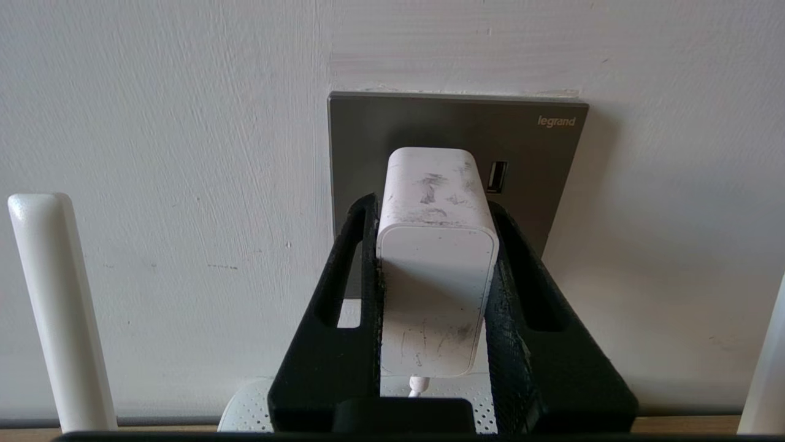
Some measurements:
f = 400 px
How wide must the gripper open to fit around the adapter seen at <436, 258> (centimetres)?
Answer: 2.9 centimetres
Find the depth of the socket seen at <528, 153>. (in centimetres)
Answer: 14.3 centimetres
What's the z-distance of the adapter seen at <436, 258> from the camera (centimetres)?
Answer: 10.1 centimetres
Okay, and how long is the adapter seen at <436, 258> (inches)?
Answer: 2.8 inches
